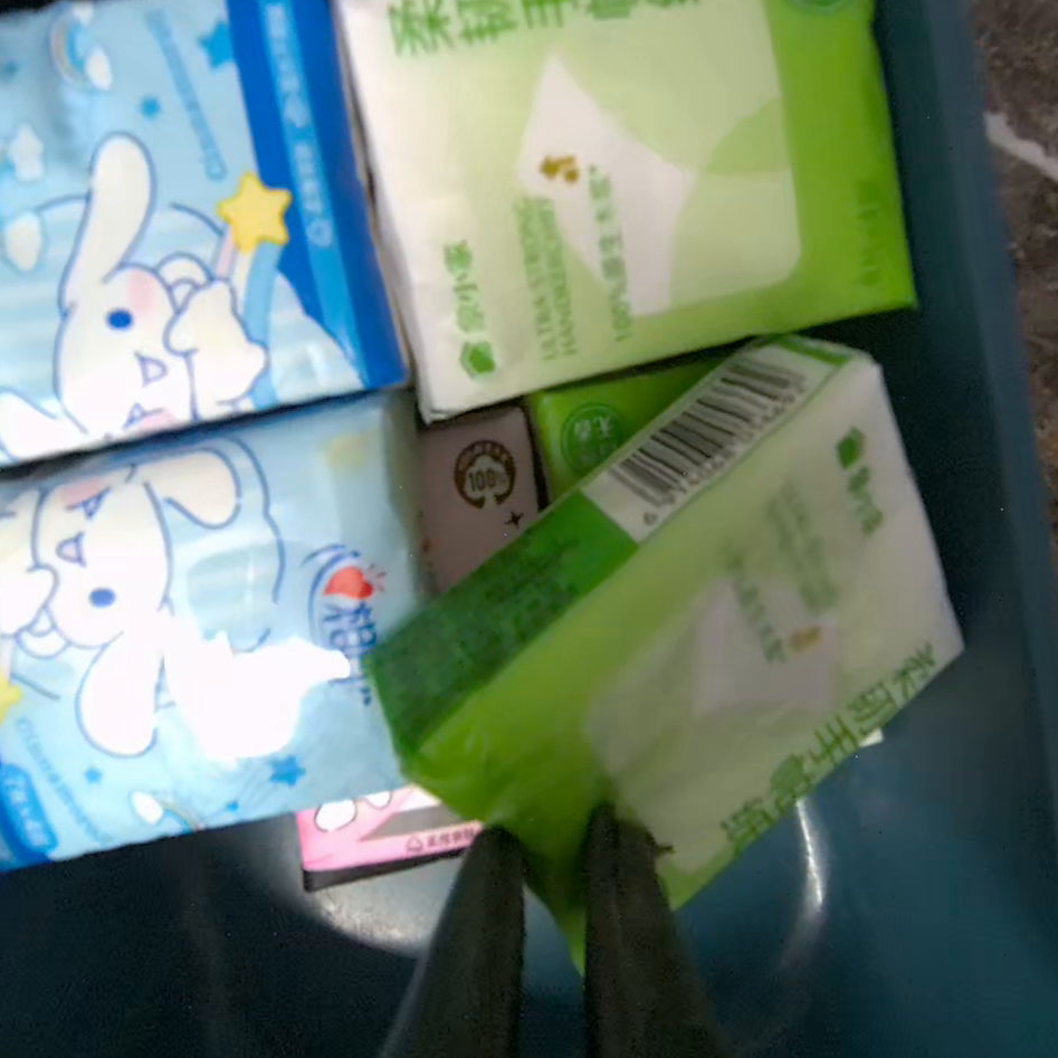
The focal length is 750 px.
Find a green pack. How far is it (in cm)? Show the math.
Pixel: (626, 113)
Edges: (380, 207), (887, 110)
Apparent span = √((887 - 380)² + (207 - 110)²) = 516 px
True span ≈ 7.0 cm
Distance = focal length · true span / apparent span = 750 · 7.0 / 516 = 10.2 cm
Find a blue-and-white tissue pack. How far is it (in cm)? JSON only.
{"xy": [67, 206], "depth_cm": 9.5}
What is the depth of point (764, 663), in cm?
8.9
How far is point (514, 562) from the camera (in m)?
0.096
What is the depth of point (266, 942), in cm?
15.7
